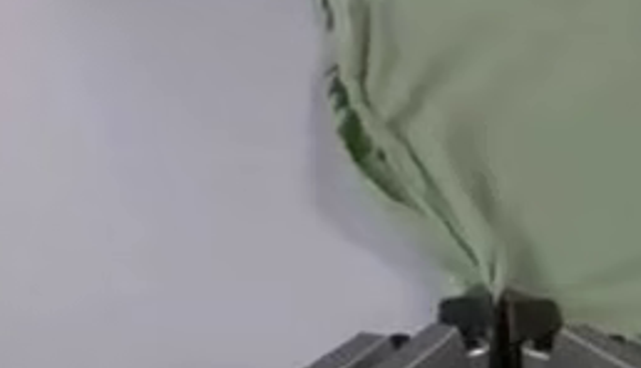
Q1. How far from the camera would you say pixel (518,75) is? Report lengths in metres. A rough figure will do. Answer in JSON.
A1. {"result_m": 0.34}

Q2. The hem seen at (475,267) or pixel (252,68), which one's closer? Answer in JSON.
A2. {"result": "hem seen at (475,267)"}

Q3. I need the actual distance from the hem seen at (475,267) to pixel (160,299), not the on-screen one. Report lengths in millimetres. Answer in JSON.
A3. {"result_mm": 99}

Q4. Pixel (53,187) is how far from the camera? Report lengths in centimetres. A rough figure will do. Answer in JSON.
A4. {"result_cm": 33}

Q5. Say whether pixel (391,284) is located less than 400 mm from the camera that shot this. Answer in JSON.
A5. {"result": true}

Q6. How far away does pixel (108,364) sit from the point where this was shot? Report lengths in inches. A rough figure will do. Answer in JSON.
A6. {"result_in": 10}

